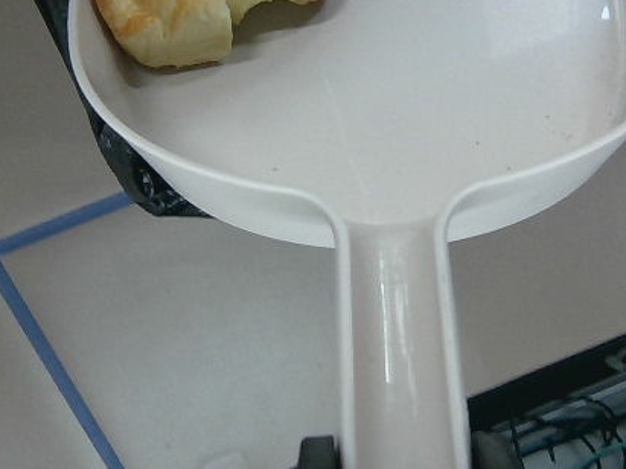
Query: How much farther than the spot at pixel (335, 462) is the spot at pixel (26, 398) from the camera?
Result: about 357 mm
